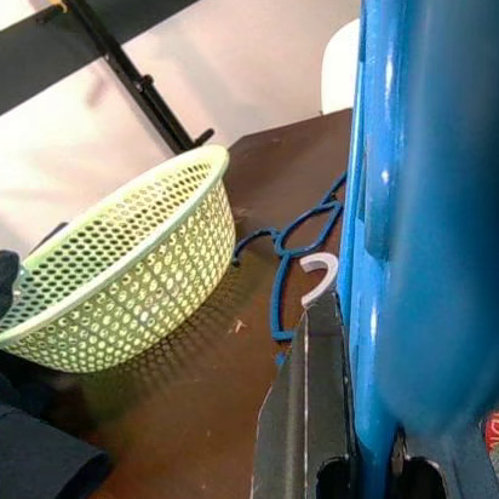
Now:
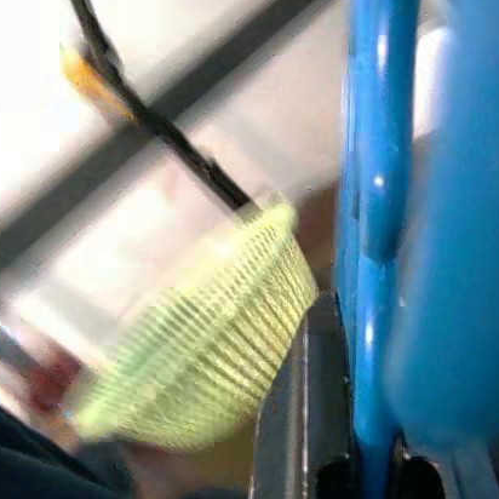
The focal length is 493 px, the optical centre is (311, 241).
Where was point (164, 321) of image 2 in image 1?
[73, 240]
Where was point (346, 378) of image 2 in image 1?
on the gripper
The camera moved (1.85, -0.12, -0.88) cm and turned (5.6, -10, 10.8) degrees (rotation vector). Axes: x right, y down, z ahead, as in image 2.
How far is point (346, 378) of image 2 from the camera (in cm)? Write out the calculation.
Match in image 1: it moves with the camera, so can't triangulate
Estimated depth ≈ 7.2 cm
